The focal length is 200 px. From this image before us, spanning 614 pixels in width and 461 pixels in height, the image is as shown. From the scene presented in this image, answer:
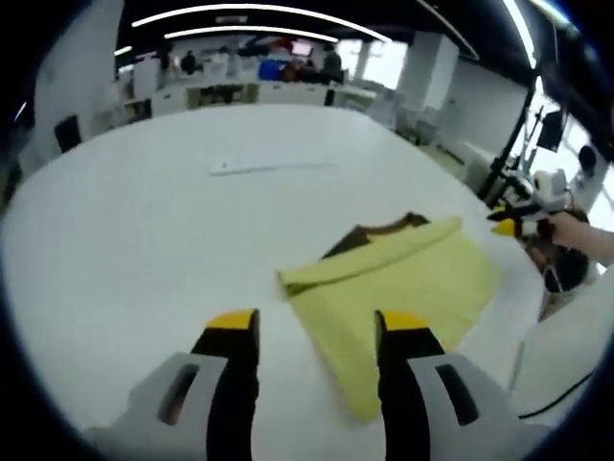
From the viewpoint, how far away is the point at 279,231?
0.267m

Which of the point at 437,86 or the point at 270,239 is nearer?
the point at 270,239

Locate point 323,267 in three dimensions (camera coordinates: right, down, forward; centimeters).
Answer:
(0.9, 4.8, 22.8)

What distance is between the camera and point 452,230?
1.109ft

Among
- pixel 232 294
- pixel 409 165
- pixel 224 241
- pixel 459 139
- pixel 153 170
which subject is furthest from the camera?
pixel 459 139

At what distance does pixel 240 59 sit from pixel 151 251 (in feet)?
7.459

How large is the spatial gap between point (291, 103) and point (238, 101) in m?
2.262

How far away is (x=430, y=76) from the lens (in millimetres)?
2630

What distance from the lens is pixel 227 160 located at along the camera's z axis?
0.378 meters

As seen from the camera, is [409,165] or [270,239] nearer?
[270,239]

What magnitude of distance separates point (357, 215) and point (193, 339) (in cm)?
28.2

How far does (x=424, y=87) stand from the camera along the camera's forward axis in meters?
2.857

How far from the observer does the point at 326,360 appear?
15.8cm

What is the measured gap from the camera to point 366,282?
22.6 cm

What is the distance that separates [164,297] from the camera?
16.6 cm

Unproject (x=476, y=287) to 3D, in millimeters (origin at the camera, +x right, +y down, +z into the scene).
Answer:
(265, 103, 248)

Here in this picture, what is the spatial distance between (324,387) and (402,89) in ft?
15.624

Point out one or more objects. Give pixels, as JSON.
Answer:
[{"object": "table", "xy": [115, 240]}]
